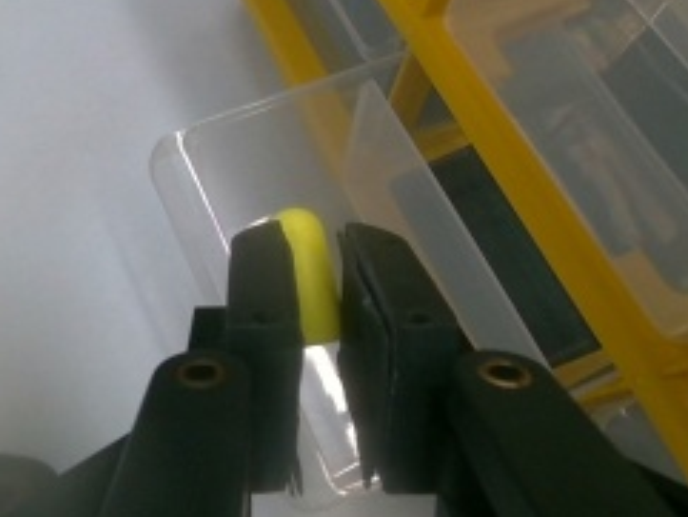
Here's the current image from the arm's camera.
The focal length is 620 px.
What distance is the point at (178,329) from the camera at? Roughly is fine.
~268 millimetres

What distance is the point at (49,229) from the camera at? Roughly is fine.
~275 millimetres

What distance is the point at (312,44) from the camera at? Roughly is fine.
~300 millimetres

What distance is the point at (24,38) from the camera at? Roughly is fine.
~310 millimetres

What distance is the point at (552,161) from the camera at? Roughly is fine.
~179 millimetres

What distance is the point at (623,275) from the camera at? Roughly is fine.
~170 millimetres

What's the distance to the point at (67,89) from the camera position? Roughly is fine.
~302 millimetres

